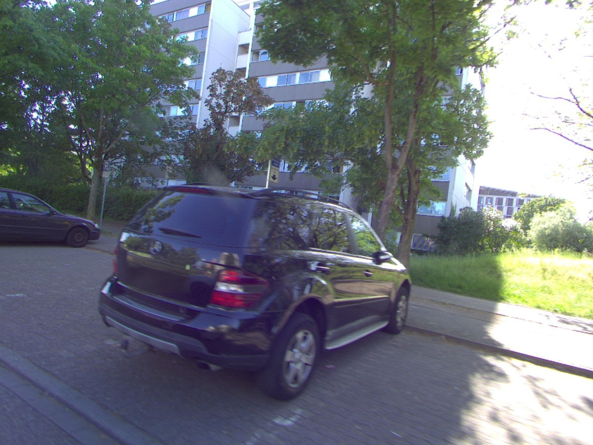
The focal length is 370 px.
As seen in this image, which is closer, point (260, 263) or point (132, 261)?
point (260, 263)

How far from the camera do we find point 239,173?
20285 millimetres

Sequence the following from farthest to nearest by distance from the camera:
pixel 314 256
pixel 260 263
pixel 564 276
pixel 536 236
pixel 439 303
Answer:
pixel 536 236
pixel 564 276
pixel 439 303
pixel 314 256
pixel 260 263

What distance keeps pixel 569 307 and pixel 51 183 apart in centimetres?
2973

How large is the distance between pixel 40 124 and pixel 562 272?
102 ft

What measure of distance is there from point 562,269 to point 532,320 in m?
7.83

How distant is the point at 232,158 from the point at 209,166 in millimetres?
1222

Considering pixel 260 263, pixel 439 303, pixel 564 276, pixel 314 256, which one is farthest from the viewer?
pixel 564 276

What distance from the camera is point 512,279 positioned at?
41.8 feet

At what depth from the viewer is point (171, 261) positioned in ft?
9.09

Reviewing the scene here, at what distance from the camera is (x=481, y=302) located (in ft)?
31.0

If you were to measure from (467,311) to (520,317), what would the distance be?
120 cm

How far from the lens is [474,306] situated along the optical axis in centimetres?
856

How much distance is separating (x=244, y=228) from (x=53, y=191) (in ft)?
87.5

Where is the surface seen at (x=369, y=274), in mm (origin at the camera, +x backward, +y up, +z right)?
(-4219, -587, 847)

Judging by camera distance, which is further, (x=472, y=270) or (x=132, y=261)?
(x=472, y=270)

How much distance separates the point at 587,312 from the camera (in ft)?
30.6

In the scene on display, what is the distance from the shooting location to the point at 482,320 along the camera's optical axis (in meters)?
6.95

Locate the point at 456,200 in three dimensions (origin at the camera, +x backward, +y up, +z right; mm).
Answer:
(-32517, 1884, 14305)

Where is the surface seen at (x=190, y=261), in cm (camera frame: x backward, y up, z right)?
(-273, -28, -78)

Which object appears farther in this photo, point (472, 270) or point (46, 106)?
point (46, 106)

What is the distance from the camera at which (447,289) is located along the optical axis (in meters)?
11.0

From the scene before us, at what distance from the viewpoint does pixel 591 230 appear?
146ft
